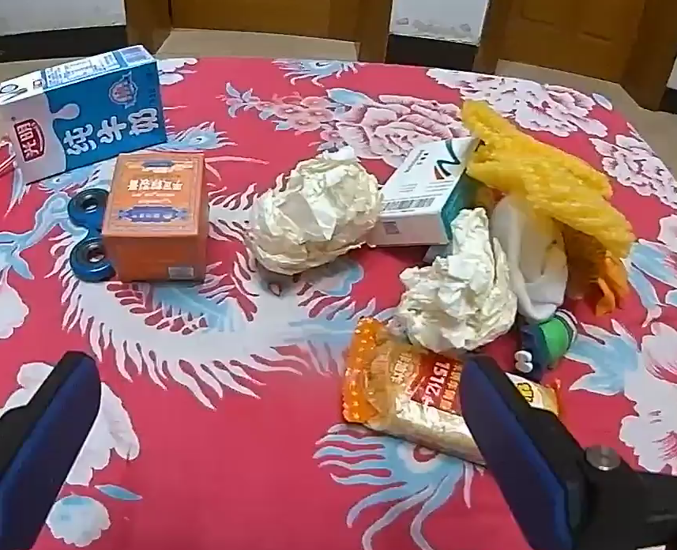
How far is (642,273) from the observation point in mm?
275

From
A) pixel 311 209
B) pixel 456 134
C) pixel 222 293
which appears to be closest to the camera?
pixel 311 209

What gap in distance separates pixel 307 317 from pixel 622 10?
2.276 metres

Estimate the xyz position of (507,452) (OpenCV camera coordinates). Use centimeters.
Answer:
(3.5, 3.7, 9.2)

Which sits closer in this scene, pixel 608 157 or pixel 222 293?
pixel 222 293

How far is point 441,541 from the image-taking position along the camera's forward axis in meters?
0.166

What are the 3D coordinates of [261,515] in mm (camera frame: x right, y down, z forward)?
(-27, 93, 168)

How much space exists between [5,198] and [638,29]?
243.9 cm

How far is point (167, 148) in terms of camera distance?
31.3cm

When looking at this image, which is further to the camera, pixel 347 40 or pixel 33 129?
pixel 347 40

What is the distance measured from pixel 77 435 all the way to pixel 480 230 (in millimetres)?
159

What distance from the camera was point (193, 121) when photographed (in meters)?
0.339

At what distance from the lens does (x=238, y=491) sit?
17.4 cm

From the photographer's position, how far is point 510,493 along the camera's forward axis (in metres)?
0.088

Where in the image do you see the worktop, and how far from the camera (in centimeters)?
[257, 492], 17.4 centimeters

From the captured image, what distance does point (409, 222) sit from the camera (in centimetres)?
24.2

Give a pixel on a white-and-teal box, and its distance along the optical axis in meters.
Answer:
[421,194], 0.252 meters

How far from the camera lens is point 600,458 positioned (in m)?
0.077

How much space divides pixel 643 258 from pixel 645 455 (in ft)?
0.479
